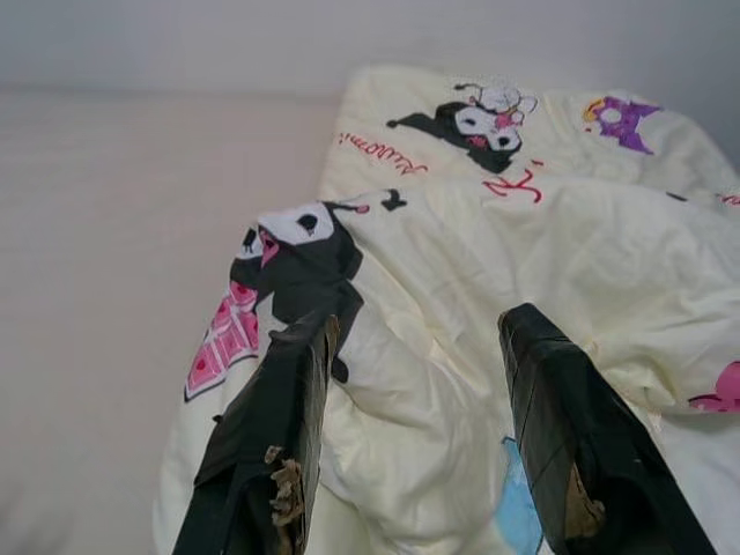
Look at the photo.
Query: Please report the distance between the lens and point column 607, row 243.
Result: Approx. 37.5 cm.
Query: What's the camera depth reading for point column 460, row 111?
Result: Approx. 74.9 cm.
Query: Estimate how far from the lens point column 335, row 266 is.
Result: Approx. 33.1 cm.
Query: How far is point column 191, row 43 located from point column 607, row 243?
Result: Approx. 80.5 cm.
Query: how far away is point column 386, row 302 from the camera in this shot
Result: Approx. 32.0 cm.
Query: How far into the scene is point column 468, row 397, counting from the camera?
Result: Approx. 28.8 cm.
Query: What's the z-distance of point column 191, row 43 from the camera?
Result: Approx. 85.1 cm.
